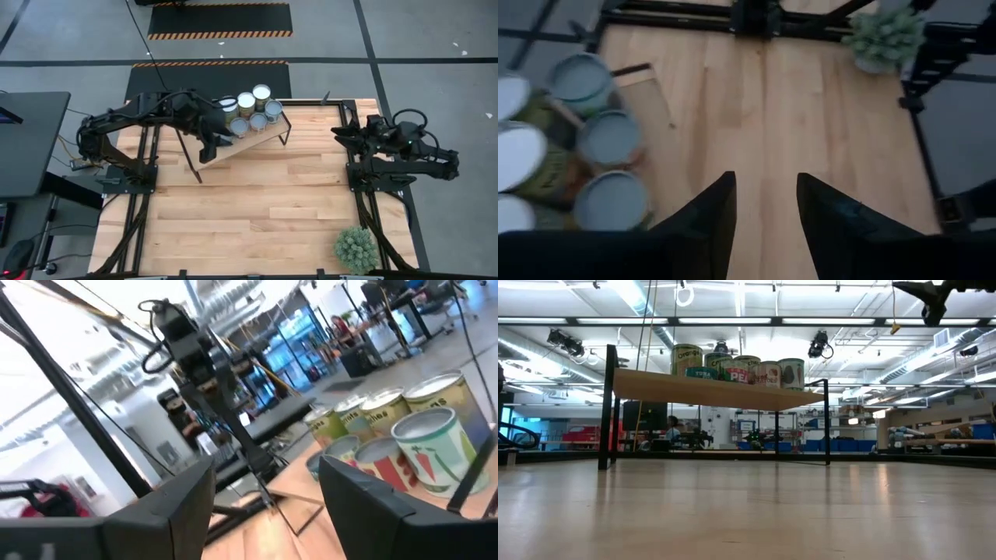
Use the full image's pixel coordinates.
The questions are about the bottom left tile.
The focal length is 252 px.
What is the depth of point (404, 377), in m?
3.992
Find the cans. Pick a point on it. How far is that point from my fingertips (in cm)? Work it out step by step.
Where the fingertips would meet: pixel (270, 465), depth ≈ 10.9 cm
Cans: pixel (404, 448), depth ≈ 29.2 cm
Forward = object depth - fingertip depth = 29.2 - 10.9 = 18.3 cm
Right of the fingertips ≈ 17.6 cm
Down from the fingertips ≈ 1.2 cm
Total distance = √(forward² + right² + down²) = √(18.3² + 17.6² + 1.2²) = 25.4 cm
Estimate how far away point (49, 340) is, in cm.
377.8
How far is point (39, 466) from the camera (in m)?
4.549
